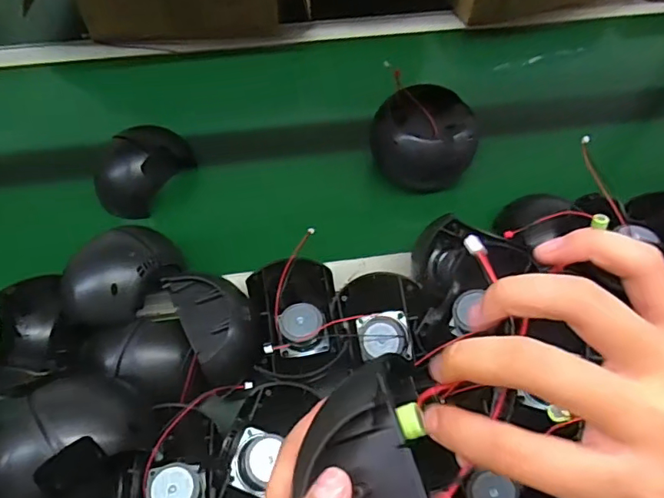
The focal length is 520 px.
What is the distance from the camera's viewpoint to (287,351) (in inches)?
20.82

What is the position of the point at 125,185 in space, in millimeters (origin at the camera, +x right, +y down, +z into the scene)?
(-245, -75, 613)

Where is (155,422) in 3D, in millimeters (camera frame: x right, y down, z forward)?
(-160, 157, 468)

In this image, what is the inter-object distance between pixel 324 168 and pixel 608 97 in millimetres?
674

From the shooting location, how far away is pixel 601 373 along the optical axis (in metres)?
0.165

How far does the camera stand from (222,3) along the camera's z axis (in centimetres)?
75.1

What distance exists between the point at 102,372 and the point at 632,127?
109.2cm

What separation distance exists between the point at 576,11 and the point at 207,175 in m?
0.704

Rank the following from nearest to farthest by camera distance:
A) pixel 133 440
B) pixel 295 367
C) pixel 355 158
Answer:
pixel 133 440 < pixel 295 367 < pixel 355 158

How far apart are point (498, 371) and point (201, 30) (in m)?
0.765

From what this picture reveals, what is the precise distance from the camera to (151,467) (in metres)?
0.464

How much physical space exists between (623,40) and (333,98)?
54.7cm

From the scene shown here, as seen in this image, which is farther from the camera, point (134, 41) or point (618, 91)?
point (618, 91)

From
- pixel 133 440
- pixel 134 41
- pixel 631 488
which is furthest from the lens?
pixel 134 41

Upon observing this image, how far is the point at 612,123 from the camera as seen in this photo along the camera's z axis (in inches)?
42.46

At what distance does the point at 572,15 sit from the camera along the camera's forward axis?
2.980 feet

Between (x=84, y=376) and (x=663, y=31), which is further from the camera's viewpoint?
(x=663, y=31)

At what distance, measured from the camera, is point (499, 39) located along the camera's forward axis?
920 mm

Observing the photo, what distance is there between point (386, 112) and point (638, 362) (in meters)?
0.509

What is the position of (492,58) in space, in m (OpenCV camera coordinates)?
(0.290, -0.345, 0.937)

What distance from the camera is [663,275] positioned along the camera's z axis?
17.6cm

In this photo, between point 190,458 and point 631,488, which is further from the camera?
point 190,458
